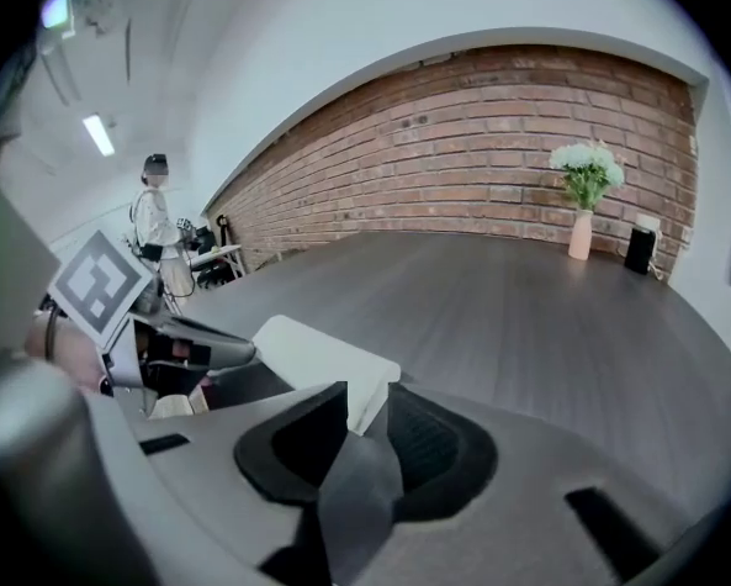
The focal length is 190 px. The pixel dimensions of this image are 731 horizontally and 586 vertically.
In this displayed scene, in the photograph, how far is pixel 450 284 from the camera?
302mm

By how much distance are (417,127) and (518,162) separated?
14.98 inches

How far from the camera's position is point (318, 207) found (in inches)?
41.19

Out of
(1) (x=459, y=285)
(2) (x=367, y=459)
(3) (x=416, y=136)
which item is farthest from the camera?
(3) (x=416, y=136)

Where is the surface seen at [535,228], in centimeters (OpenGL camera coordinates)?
(56.4, 21.2, -47.0)

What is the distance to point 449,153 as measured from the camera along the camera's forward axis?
536 mm

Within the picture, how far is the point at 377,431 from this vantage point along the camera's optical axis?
0.12 metres

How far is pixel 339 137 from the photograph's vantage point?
74.8cm

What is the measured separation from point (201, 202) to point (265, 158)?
8.351ft

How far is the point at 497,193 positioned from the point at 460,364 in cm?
63.7

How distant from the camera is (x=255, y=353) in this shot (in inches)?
7.47

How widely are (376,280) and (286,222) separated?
1.25 m

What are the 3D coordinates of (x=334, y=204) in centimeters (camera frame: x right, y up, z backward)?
(-17.0, 48.7, -95.8)

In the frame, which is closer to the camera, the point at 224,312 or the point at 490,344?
the point at 490,344

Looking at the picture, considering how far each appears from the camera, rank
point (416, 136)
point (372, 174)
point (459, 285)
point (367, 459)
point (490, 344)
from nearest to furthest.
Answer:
point (367, 459) < point (490, 344) < point (459, 285) < point (416, 136) < point (372, 174)

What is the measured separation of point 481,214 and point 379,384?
2.245 ft

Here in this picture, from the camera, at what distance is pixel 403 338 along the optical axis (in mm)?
204

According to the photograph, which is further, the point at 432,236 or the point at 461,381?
the point at 432,236

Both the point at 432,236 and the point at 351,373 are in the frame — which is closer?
the point at 351,373

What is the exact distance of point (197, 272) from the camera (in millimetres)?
2456

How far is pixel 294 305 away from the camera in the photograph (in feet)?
1.02

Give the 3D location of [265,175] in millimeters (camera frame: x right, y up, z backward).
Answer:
(-798, 933, -1238)

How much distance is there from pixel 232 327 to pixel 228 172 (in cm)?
193.1
